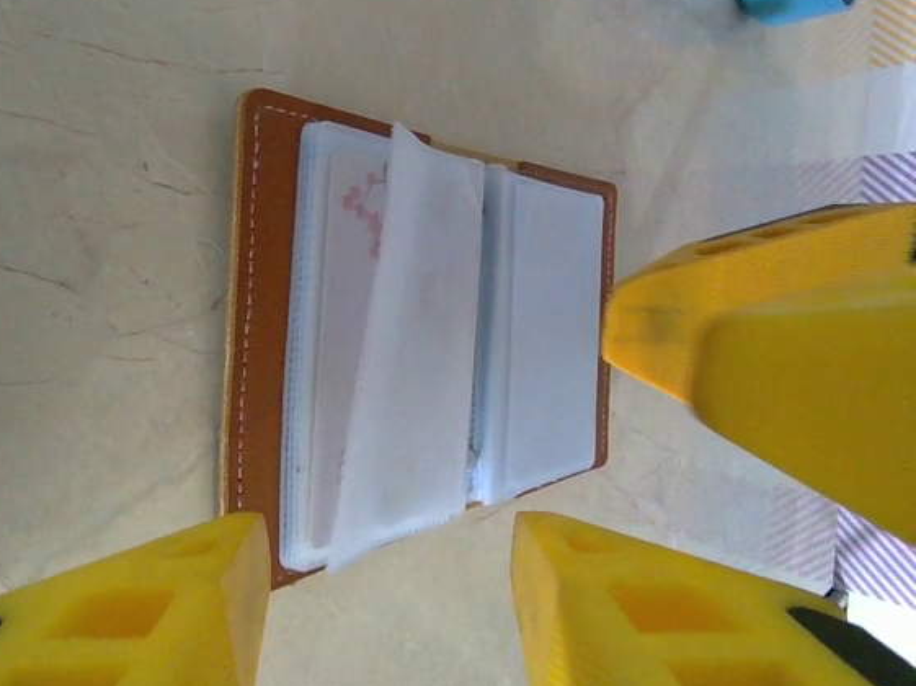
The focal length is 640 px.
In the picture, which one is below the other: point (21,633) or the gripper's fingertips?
point (21,633)
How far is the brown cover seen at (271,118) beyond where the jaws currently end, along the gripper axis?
6.2 centimeters
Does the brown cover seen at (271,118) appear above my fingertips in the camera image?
yes
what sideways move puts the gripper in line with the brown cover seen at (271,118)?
left 2.3 centimeters
